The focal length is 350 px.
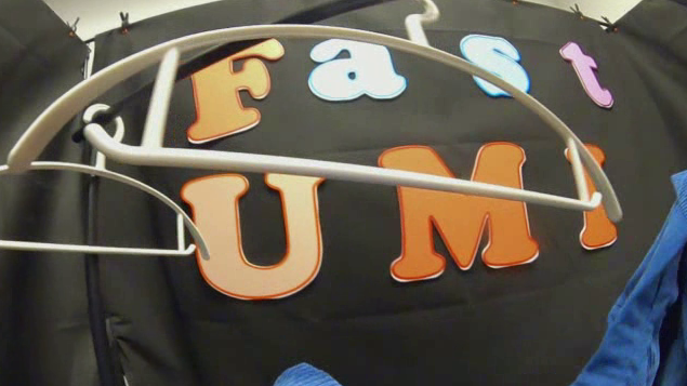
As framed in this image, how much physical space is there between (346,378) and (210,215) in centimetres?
49.9

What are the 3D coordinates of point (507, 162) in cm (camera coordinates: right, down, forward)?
(38.0, -8.7, 73.1)

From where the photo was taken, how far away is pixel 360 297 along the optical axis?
0.681m

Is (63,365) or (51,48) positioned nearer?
(63,365)

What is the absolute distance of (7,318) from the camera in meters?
0.336

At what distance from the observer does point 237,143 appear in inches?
28.13

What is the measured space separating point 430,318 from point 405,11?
0.900m

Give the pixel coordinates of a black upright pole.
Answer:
(101,315)

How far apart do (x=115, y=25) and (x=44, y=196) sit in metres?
0.715

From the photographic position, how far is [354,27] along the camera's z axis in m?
0.822

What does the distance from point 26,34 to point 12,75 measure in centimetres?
15.6

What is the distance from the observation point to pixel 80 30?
76.0 cm

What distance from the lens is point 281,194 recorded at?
0.716m

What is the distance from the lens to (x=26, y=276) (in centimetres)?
42.1

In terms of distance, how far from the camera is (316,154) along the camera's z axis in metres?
0.718

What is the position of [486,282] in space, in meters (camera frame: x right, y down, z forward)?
(0.326, 0.213, 0.703)
